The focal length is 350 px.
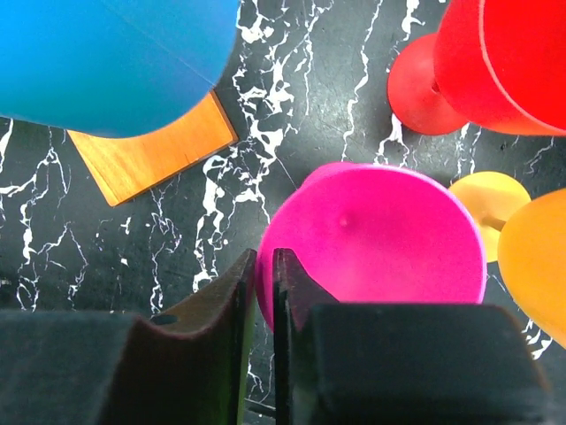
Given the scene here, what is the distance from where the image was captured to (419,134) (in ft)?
0.884

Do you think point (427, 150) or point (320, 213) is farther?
point (427, 150)

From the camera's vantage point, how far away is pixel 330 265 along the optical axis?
0.576ft

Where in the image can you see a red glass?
(504, 62)

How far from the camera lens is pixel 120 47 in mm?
67

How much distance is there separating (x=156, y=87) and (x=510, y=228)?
178 mm

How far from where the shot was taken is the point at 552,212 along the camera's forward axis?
147 mm

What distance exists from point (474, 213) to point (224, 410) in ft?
0.859

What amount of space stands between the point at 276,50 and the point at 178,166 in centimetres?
11.8

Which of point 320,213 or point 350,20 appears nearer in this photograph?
point 320,213

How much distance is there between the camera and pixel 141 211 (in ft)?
1.000

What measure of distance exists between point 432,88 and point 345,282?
0.170 metres

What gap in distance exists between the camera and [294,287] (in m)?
0.096

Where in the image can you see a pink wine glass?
[380,240]

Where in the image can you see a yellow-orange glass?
(491, 197)

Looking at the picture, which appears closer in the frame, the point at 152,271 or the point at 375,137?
the point at 375,137

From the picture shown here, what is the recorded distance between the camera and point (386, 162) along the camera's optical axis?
277 millimetres

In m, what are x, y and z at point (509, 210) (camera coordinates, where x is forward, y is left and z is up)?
(0.270, -0.177, 0.004)

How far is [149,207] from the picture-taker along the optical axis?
304 mm

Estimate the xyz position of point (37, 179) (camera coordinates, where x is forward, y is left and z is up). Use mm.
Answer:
(309, 221, 33)
